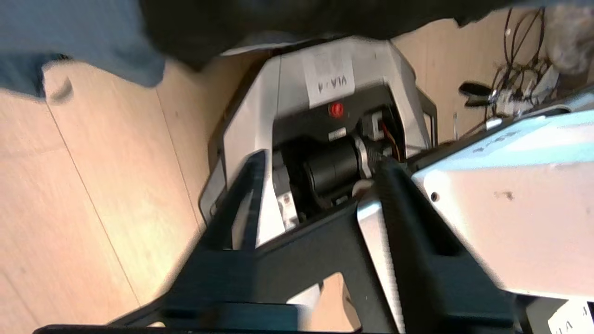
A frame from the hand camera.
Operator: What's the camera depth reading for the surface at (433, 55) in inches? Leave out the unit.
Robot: 38.1
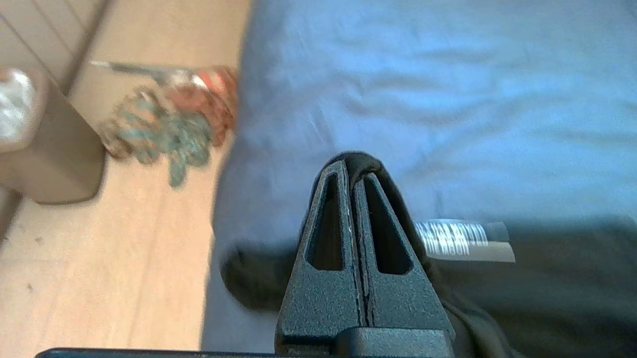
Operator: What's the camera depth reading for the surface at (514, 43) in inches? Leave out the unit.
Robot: 19.8
